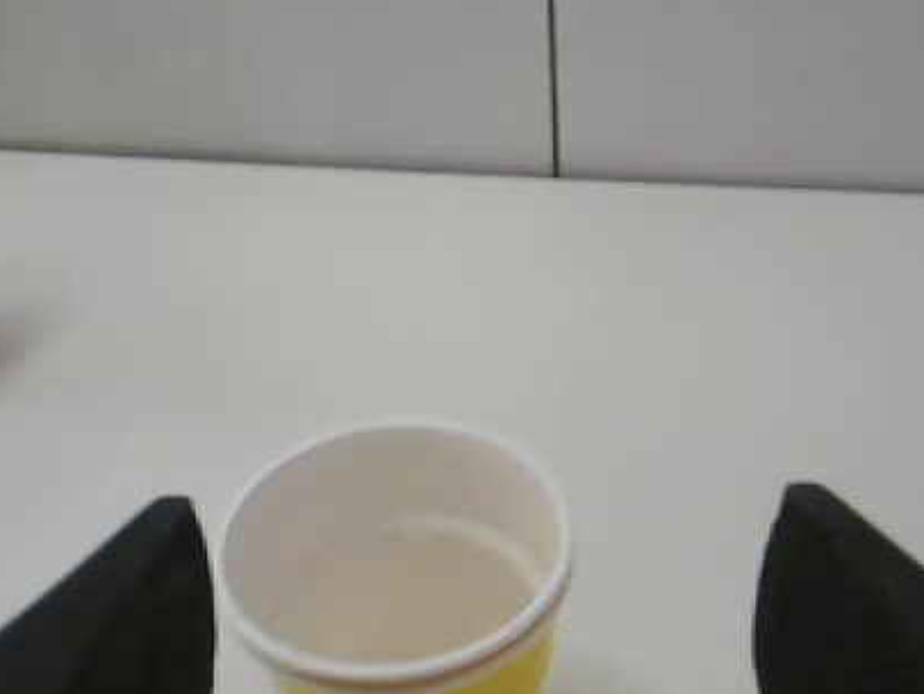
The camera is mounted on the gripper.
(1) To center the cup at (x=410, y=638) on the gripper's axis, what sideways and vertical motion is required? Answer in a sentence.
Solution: The alignment correction needed for the cup at (x=410, y=638) in the tool frame is 1.7 centimeters to the left and 9.4 centimeters down.
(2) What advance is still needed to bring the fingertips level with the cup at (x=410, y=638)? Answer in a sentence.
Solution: Counting only the direction the gripper points, the cup at (x=410, y=638) is ahead of the jaw tips by 11.0 centimeters.
